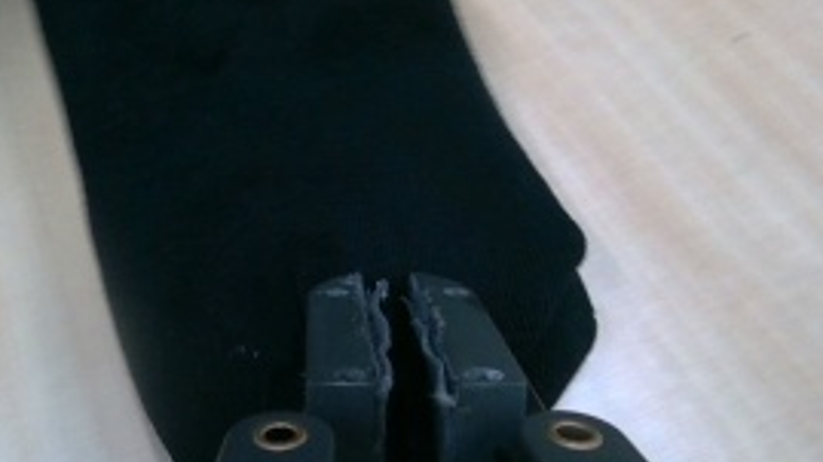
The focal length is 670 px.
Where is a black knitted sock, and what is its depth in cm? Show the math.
Location: (298, 154)
Edges: (91, 215), (497, 113)
Size in pixels = √((497 - 91)² + (215 - 113)²) = 419 px
Actual size ≈ 8.0 cm
Distance from the camera = focal length · actual size / size in pixels = 670 · 8.0 / 419 = 12.8 cm
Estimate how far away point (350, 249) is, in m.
0.10
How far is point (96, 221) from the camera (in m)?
0.13
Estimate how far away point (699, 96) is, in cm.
13.7
